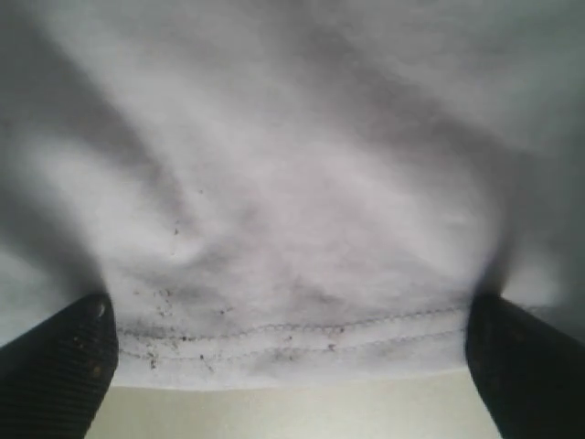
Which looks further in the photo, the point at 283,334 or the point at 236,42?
the point at 283,334

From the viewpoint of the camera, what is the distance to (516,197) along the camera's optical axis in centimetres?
10.6

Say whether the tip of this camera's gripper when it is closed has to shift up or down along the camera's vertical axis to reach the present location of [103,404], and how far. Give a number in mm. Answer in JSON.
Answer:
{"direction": "down", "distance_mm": 27}

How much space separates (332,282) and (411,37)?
6.2 centimetres

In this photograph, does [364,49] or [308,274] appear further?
[308,274]

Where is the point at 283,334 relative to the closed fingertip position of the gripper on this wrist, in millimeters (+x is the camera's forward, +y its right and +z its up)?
(4, -4, -3)

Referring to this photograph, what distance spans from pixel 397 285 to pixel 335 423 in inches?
1.97

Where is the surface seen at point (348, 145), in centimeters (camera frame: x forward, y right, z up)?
(10.4, 1.3, 1.3)

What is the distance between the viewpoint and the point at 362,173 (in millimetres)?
106

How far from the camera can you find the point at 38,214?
10.9 cm

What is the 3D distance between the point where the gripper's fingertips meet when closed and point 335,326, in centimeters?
1.1

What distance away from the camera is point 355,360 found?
121mm

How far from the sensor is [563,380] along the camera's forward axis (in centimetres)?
8.4

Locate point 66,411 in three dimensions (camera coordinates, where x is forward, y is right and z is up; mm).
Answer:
(96, -48, -44)

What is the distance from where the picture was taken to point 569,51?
0.092 metres

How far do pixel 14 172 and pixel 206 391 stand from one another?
0.078m

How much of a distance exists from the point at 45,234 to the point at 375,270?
0.083 meters

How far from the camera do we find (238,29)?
0.303 feet

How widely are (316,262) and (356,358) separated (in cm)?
2.9

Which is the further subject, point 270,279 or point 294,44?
point 270,279

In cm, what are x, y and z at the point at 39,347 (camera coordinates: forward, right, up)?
(8.8, -4.8, -2.8)

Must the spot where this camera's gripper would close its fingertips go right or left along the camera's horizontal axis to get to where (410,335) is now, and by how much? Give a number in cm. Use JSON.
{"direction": "right", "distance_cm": 3.0}

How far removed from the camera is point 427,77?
0.097 m

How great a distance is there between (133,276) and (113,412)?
0.159ft

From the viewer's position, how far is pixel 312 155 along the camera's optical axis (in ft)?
0.345
